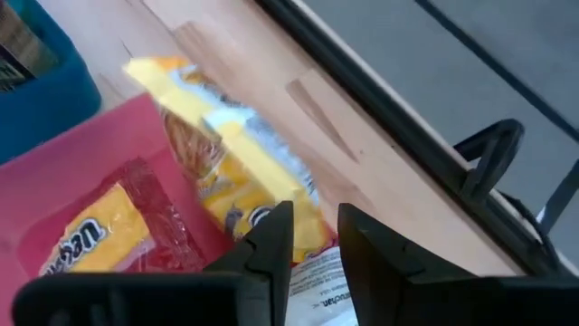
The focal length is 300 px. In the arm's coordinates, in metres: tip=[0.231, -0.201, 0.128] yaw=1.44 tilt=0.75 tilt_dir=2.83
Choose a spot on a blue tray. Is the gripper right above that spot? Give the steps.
Blue tray: at (55, 100)
Where the gripper would land: (275, 250)
Offset right in the picture: about -0.166 m
Offset up in the picture: about 0.096 m
Picture right, in the arm's axes = (cos(yaw), sin(yaw)) = (cos(1.44), sin(1.44)) = (0.130, 0.991)
Picture up, in the arm's axes = (-sin(yaw), cos(yaw)) = (-0.991, 0.130)
Move = offset right * picture right + offset up * picture up = -0.166 * (0.130, 0.991) + 0.096 * (-0.991, 0.130) = (-0.117, -0.152) m
Goal = tip + move = (0.231, -0.201) + (-0.117, -0.152) = (0.114, -0.353) m
Length of the move = sqrt((-0.117)^2 + (-0.152)^2) = 0.192 m
Lined up (within 0.02 m)? 0.192 >= 0.02, so no
